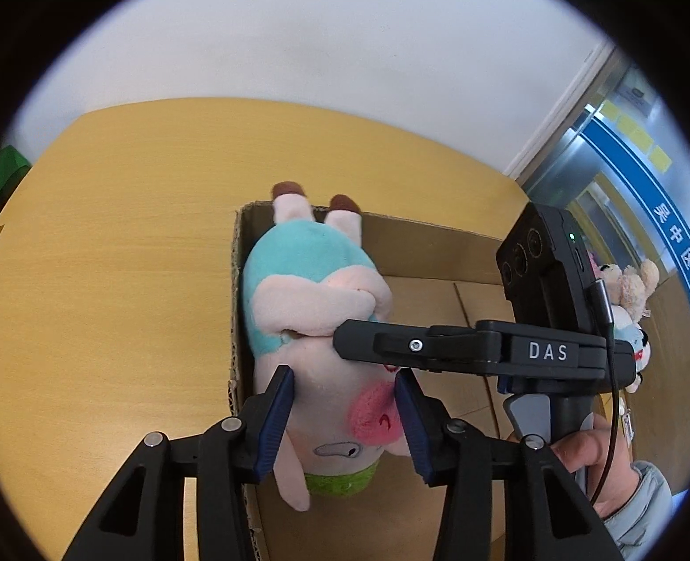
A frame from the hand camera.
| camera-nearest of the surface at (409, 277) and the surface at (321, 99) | The surface at (409, 277). |
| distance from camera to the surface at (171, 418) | 162 millimetres. |
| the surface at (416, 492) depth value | 185 millimetres. |
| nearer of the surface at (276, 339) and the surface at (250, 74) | The surface at (276, 339). |
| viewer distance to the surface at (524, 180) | 784 millimetres. |
